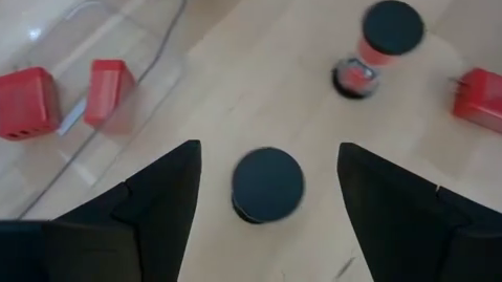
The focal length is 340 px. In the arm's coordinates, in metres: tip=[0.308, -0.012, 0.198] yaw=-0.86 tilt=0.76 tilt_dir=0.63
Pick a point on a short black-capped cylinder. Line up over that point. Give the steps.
Short black-capped cylinder: pixel (267, 183)
Going straight down, the gripper lands at: (242, 197)
Offset right in the image ≈ 0.016 m
Offset up in the image ≈ 0.008 m
Image right, in the arm's axes = (cos(yaw), sin(yaw)) = (cos(-0.86), sin(-0.86)) = (0.652, -0.758)
Image up, in the arm's axes = (-sin(yaw), cos(yaw)) = (0.758, 0.652)
Move = offset right × image right + offset up × image up = 0.016 × (0.652, -0.758) + 0.008 × (0.758, 0.652) = (0.016, -0.007) m
New position = tip + move = (0.308, -0.012) + (0.016, -0.007) = (0.324, -0.019) m
Length of the move = √(0.016² + (-0.007)²) = 0.017 m
Lined up already (within 0.02 m)? 0.017 < 0.02, so yes
